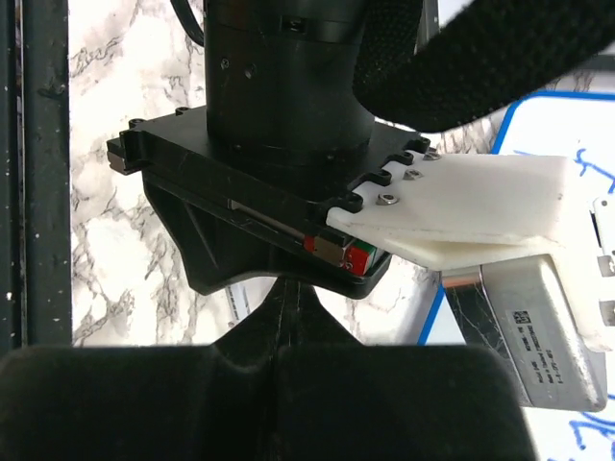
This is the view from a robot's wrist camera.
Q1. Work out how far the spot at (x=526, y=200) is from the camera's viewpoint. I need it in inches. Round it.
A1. Roughly 4 in from the viewpoint.

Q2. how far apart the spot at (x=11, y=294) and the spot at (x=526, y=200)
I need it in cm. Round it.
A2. Around 30 cm.

